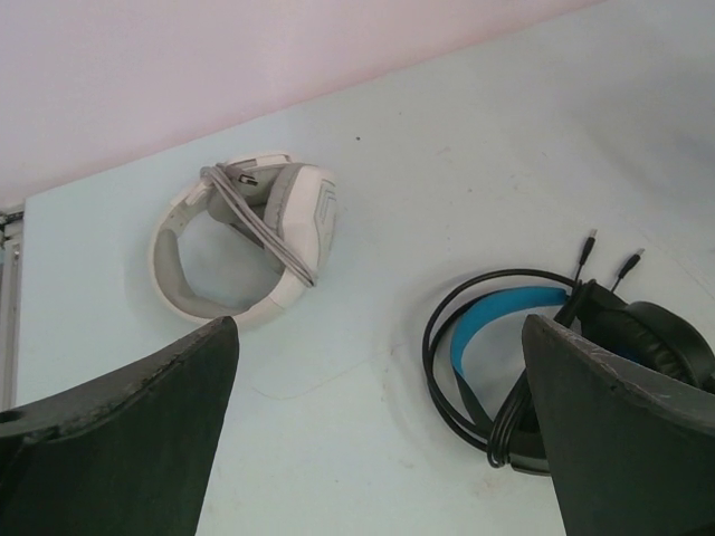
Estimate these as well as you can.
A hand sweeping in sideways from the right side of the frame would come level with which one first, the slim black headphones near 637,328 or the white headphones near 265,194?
the slim black headphones

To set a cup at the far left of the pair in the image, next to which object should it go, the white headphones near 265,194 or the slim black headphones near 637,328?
the white headphones

